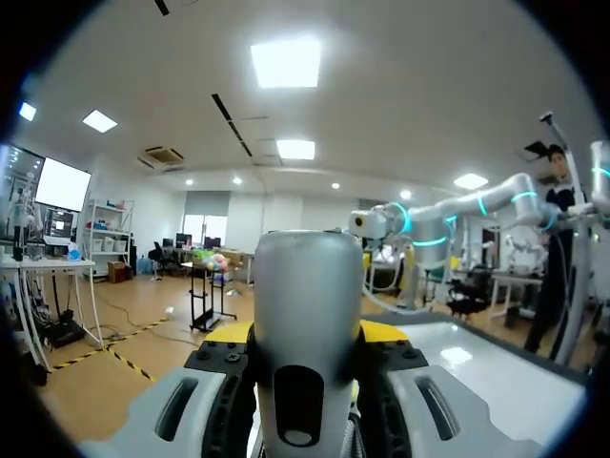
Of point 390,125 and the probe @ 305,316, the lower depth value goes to the probe @ 305,316.
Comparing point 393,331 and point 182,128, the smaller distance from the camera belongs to point 393,331.
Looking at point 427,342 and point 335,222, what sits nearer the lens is point 427,342.
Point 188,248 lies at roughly 441 centimetres from the camera.
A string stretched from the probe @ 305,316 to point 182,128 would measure 332 centimetres.
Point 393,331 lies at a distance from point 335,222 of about 505 centimetres.
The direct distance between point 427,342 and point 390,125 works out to 263 centimetres.
